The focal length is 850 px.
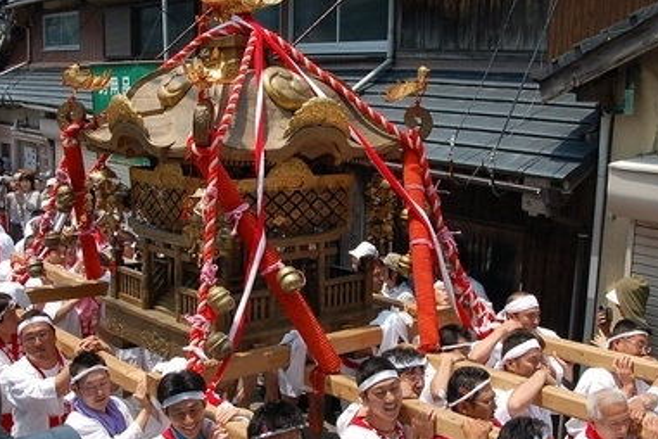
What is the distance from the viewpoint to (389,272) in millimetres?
8605

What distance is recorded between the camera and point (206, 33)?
5.63 meters

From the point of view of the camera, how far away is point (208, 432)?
14.7ft

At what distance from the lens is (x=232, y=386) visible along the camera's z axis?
6326mm

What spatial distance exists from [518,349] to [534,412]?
584mm

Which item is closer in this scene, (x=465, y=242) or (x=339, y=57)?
(x=465, y=242)

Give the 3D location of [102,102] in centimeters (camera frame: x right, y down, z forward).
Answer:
(-269, -138, 1024)

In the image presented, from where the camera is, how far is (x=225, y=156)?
15.5ft

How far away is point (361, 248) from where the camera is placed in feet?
21.0

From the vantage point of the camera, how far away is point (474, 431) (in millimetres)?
4101

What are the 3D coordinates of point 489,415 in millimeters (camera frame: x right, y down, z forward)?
(898, 1097, 4726)

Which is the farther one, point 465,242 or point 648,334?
point 465,242

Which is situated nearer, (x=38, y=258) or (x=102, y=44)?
(x=38, y=258)

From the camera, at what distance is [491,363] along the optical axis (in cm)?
599

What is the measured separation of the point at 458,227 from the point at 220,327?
4433 millimetres

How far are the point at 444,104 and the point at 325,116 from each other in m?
4.35

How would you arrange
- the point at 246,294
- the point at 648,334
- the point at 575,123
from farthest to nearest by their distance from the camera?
the point at 575,123 → the point at 648,334 → the point at 246,294

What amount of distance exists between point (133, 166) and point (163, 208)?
54 cm

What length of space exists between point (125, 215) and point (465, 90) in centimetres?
425

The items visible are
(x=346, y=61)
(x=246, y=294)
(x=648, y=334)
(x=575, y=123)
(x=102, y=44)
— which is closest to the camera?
(x=246, y=294)

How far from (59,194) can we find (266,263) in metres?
2.10

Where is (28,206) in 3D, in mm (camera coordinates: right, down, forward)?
(-5004, -210, 14296)

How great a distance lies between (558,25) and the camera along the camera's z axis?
27.4ft
